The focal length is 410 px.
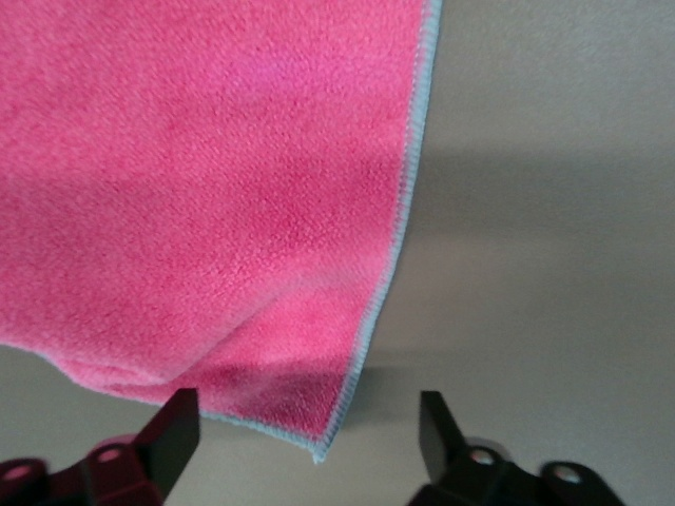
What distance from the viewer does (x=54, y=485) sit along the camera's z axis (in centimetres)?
10.2

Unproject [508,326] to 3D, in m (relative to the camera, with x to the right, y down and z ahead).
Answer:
(0.069, 0.029, 0.166)

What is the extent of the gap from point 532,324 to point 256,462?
0.444 ft

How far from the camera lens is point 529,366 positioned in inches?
6.78

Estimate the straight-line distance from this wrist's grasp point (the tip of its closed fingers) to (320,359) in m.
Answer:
0.017

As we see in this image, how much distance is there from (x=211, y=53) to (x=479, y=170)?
0.098 metres

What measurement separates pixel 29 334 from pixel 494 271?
0.578 feet

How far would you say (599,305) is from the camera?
16.4cm

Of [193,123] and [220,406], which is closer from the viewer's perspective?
[193,123]

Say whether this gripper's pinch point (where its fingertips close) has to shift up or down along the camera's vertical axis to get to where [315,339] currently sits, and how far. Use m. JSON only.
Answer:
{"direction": "up", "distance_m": 0.025}

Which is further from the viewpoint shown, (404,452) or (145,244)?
(404,452)

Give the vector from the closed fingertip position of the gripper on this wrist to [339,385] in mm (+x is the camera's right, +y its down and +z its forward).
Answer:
(10, -5, 7)

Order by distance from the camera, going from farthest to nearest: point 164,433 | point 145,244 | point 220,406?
point 220,406 > point 145,244 > point 164,433

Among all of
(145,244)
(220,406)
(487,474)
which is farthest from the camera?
(220,406)

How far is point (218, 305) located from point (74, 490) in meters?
0.072

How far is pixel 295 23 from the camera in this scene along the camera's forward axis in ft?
0.418

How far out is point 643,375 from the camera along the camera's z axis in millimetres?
176

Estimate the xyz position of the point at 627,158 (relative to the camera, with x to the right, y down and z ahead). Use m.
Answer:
(0.103, -0.035, 0.145)

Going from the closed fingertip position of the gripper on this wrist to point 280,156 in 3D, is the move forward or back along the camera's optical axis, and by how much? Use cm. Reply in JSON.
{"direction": "back", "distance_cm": 2.3}

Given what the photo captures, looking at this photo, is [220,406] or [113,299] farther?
[220,406]

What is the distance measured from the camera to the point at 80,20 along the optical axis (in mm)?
125

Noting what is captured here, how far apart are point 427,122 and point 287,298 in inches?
3.23

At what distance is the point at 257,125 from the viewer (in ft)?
0.450

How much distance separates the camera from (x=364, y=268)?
15.5cm

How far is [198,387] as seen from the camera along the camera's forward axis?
6.66 inches

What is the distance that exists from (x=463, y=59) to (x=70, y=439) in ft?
0.722

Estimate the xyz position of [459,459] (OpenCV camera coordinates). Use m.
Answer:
(0.031, 0.054, 0.107)
